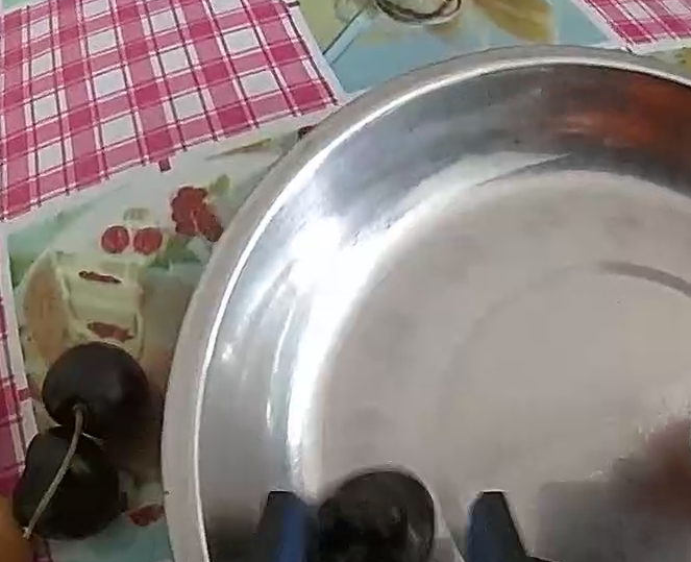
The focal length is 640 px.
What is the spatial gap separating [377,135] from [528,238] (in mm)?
56

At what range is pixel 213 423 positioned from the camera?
13.3 centimetres

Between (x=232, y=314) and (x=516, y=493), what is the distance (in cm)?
8.4

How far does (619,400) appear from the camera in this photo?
0.538 ft

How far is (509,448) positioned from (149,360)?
3.97 inches

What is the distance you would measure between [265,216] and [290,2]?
0.133 metres

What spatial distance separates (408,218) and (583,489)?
0.090 meters

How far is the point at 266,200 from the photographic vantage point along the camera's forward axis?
156 mm

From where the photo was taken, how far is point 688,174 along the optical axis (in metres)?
0.193

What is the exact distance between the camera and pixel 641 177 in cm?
19.6

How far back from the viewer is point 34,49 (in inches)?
9.34

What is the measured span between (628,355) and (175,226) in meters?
0.140

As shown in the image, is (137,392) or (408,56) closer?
(137,392)

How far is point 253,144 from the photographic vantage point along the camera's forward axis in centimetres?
20.7

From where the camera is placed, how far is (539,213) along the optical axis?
0.191 metres

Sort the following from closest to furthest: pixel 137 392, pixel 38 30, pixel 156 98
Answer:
pixel 137 392
pixel 156 98
pixel 38 30

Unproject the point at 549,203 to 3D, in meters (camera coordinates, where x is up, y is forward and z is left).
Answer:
(0.025, 0.193, -0.063)

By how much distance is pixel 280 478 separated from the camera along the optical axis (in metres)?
0.147

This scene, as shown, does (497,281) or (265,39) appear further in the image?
(265,39)

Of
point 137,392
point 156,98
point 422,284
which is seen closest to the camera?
point 137,392

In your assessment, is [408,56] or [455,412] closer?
[455,412]

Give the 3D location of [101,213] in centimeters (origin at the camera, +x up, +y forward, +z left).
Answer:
(2.3, 19.5, 7.8)

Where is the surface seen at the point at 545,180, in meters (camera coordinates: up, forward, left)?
(0.033, 0.195, -0.063)
